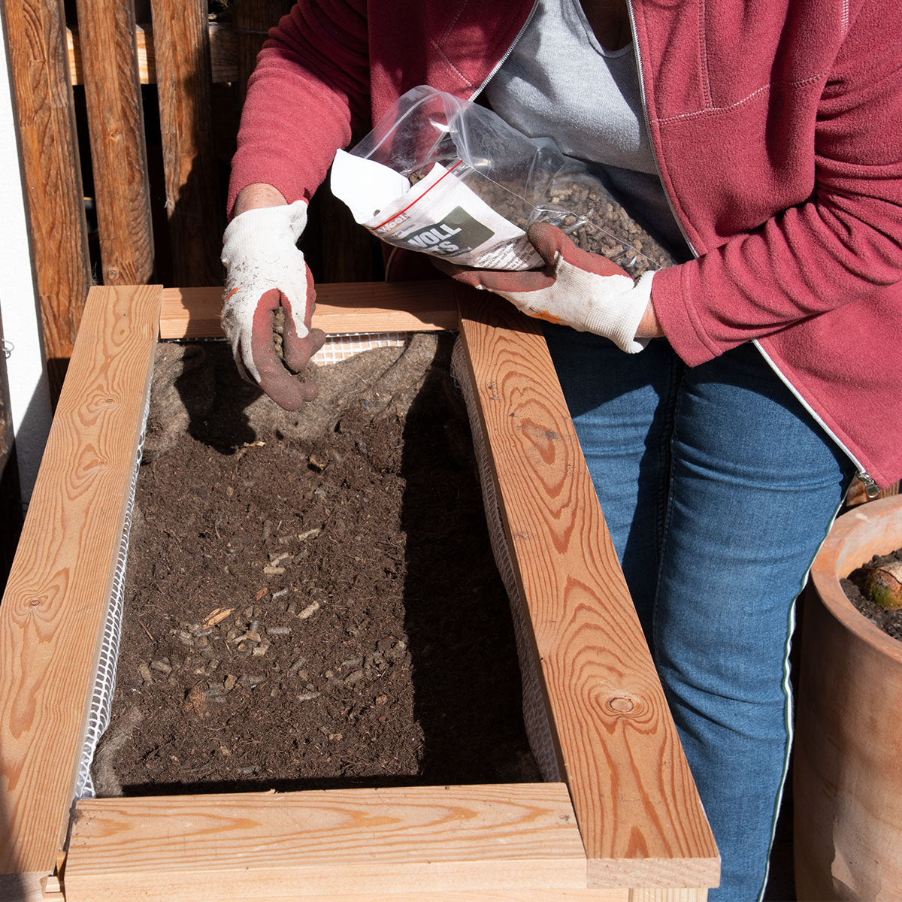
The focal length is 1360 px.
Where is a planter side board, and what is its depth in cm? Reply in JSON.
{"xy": [585, 622], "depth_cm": 107.1}
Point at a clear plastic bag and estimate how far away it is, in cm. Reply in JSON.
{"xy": [482, 189], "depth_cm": 124.8}
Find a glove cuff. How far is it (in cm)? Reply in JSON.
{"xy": [263, 228], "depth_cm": 127.8}
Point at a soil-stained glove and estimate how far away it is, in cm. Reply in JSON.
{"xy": [263, 294], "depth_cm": 125.4}
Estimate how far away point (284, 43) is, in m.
1.362
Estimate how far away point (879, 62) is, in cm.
104.9
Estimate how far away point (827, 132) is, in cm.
110.2
